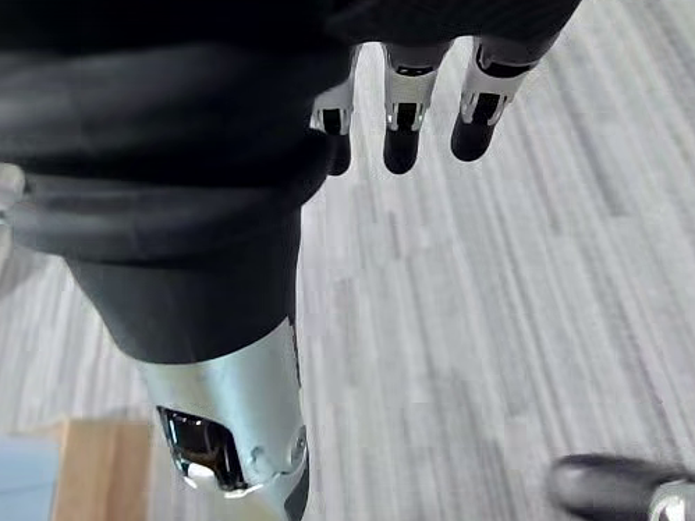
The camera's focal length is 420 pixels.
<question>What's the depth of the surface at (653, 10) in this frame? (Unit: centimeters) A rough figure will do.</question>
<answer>65 centimeters</answer>
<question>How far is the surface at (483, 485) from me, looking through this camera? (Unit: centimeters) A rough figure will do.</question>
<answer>57 centimeters</answer>
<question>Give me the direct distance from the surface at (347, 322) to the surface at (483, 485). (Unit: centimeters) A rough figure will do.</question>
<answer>34 centimeters</answer>
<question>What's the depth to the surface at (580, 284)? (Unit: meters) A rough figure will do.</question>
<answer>0.59 meters</answer>
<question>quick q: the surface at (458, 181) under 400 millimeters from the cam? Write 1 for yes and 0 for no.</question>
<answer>0</answer>
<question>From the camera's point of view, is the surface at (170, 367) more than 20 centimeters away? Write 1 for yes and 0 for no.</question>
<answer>0</answer>
